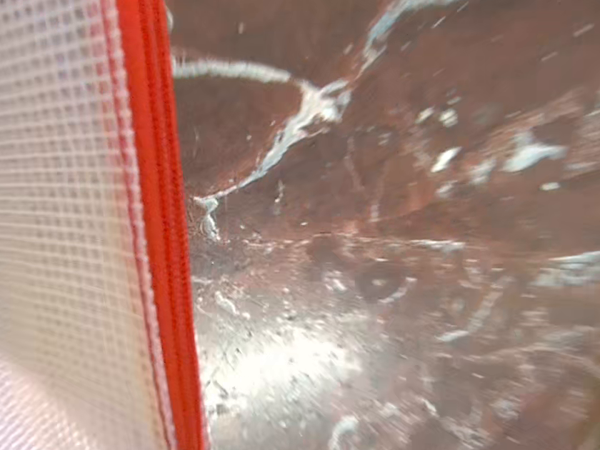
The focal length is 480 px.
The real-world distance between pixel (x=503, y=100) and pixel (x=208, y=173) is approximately 5 inches.
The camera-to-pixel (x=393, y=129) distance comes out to 7 inches.
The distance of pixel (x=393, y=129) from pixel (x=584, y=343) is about 5 inches.
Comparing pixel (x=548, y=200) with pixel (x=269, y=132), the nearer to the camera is pixel (x=269, y=132).
